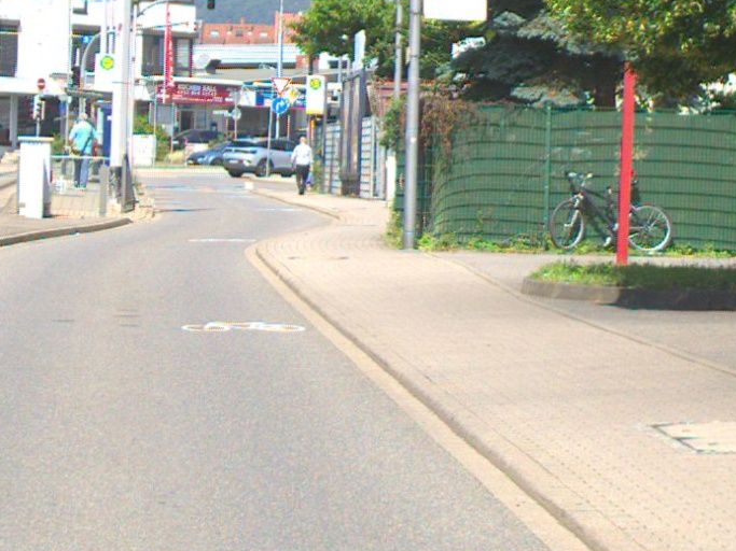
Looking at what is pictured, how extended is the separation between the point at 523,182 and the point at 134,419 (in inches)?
1097

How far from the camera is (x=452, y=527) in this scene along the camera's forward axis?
1469 cm

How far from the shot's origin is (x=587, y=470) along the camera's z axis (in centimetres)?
1664

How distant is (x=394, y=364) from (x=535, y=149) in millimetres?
22902

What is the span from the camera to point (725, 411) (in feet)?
64.8

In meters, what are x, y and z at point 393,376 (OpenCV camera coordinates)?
(0.16, 0.64, 23.56)

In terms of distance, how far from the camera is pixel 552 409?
20265mm

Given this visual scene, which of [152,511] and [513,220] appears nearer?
[152,511]

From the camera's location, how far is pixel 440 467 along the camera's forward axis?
56.6 feet

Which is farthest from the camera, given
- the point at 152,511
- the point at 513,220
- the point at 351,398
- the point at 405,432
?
the point at 513,220

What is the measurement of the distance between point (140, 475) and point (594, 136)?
3101 cm

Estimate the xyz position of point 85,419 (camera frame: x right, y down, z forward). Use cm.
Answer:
(-151, 76, 1971)

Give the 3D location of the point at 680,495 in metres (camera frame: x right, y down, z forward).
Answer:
(1.31, 0.92, 15.64)

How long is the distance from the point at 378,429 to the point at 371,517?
4.32 m

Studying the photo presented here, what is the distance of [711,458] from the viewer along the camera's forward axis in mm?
17133

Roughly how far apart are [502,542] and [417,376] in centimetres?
944

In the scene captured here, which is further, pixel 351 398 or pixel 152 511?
pixel 351 398

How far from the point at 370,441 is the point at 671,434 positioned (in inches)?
59.7

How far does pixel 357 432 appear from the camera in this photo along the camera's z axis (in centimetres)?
1911

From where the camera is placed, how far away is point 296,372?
23.9 m

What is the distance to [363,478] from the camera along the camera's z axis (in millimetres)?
16674

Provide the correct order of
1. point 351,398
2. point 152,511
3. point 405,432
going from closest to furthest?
point 152,511, point 405,432, point 351,398

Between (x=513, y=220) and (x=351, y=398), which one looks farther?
(x=513, y=220)
